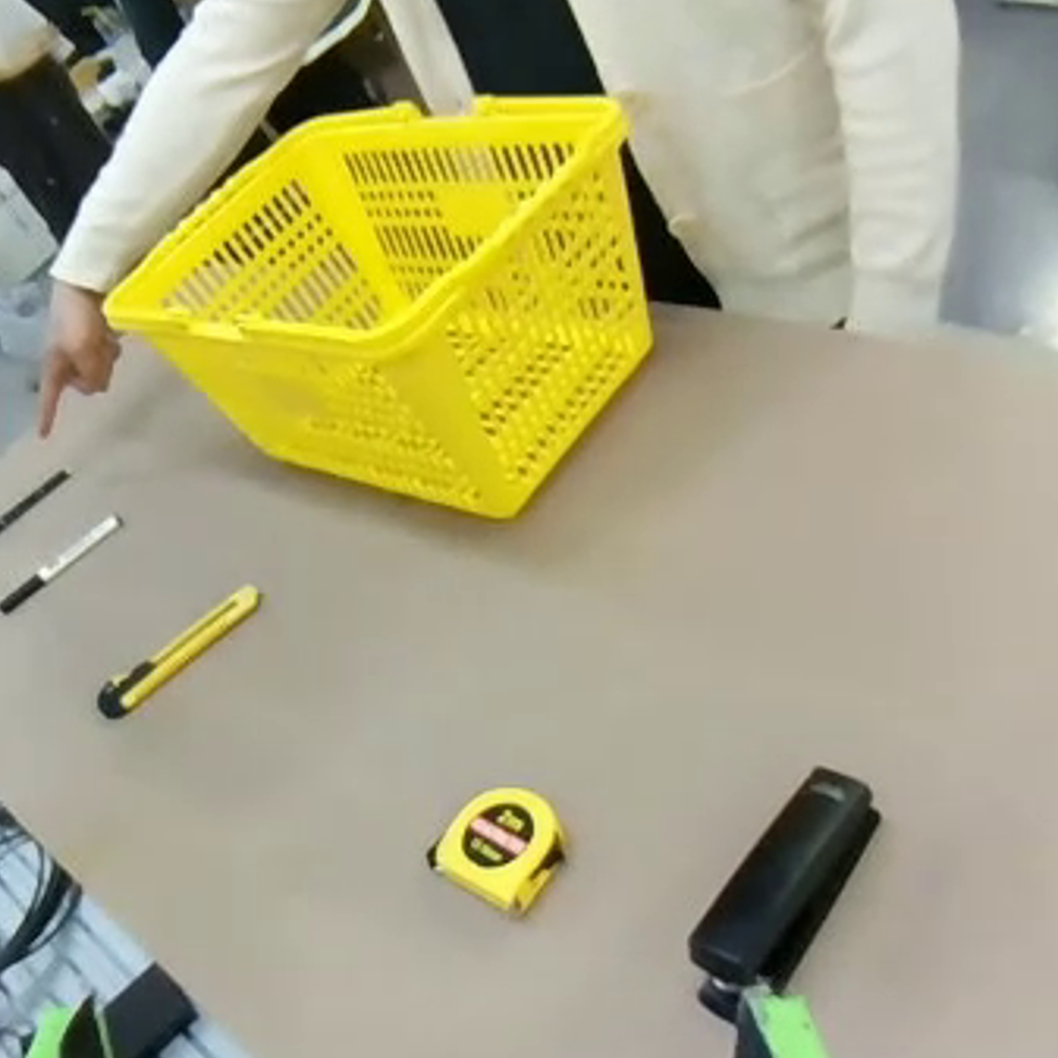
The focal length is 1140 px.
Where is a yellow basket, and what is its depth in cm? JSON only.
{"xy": [306, 284], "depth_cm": 91.5}
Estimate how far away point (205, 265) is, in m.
0.869
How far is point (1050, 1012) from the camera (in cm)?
41.1
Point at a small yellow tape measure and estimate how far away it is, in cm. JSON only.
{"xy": [503, 849], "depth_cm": 56.6}
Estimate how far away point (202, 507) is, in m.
0.941
